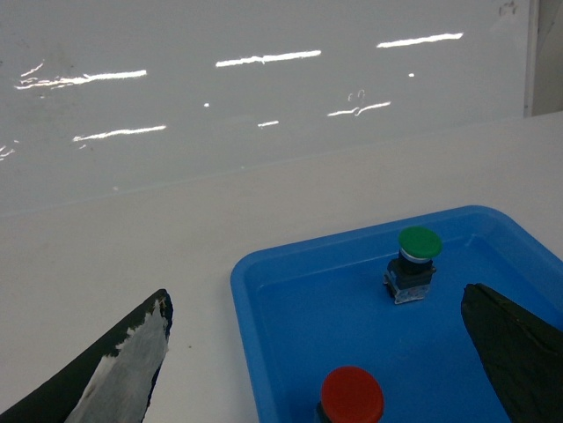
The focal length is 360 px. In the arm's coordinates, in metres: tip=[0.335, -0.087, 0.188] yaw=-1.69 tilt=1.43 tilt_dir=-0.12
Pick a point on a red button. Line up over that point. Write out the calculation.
Red button: at (352, 395)
Going straight down, the gripper lands: below the picture
Offset right in the picture ≈ 0.027 m
Offset up in the picture ≈ 0.035 m
Picture right, in the arm's axes = (cos(yaw), sin(yaw)) = (cos(-1.69), sin(-1.69)) = (-0.119, -0.993)
Picture up, in the arm's axes = (-sin(yaw), cos(yaw)) = (0.993, -0.119)
Move = offset right × picture right + offset up × picture up = 0.027 × (-0.119, -0.993) + 0.035 × (0.993, -0.119) = (0.032, -0.031) m
Target = tip + move = (0.335, -0.087) + (0.032, -0.031) = (0.367, -0.118) m
Distance to move = √(0.032² + (-0.031)²) = 0.045 m
Lined up before the move (within 0.02 m)? 0.045 ≥ 0.02, so no
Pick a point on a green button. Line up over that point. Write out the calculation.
Green button: at (420, 242)
Going straight down, the gripper lands: below the picture
Offset right in the picture ≈ 0.104 m
Offset up in the picture ≈ 0.164 m
Picture right, in the arm's axes = (cos(yaw), sin(yaw)) = (cos(-1.69), sin(-1.69)) = (-0.119, -0.993)
Picture up, in the arm's axes = (-sin(yaw), cos(yaw)) = (0.993, -0.119)
Move = offset right × picture right + offset up × picture up = 0.104 × (-0.119, -0.993) + 0.164 × (0.993, -0.119) = (0.150, -0.123) m
Target = tip + move = (0.335, -0.087) + (0.150, -0.123) = (0.485, -0.210) m
Distance to move = √(0.150² + (-0.123)²) = 0.194 m
Lined up before the move (within 0.02 m)? 0.194 ≥ 0.02, so no
